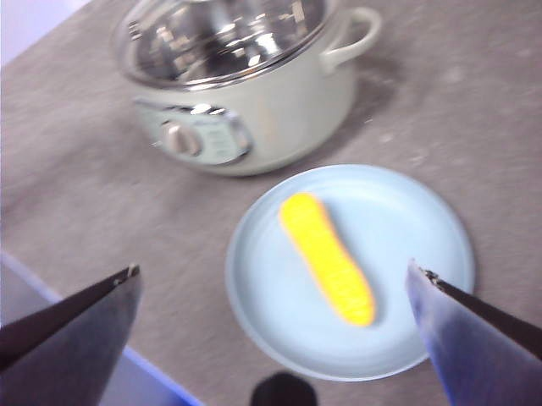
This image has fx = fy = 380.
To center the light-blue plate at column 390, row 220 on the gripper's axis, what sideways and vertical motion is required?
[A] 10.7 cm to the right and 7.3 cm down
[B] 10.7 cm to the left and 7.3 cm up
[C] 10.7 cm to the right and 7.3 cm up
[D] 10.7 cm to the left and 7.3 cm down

[A]

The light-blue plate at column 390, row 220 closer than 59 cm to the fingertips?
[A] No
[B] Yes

[B]

